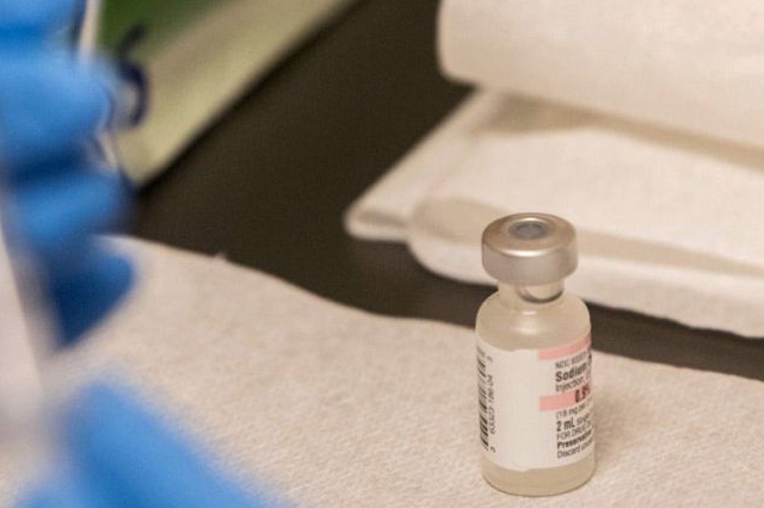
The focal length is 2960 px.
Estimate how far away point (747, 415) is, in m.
0.436
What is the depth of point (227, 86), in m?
0.527
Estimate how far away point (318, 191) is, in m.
0.508
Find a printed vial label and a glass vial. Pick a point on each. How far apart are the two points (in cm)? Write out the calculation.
Printed vial label: pixel (535, 404), depth ~ 41.2 cm
Glass vial: pixel (533, 363), depth ~ 40.9 cm
Gap across the image ~ 0.6 cm
Depth gap = 41.2 - 40.9 = 0.3 cm
Straight-line distance = sqrt(gap across the image**2 + depth gap**2) = sqrt(0.6**2 + 0.3**2) = 0.7 cm
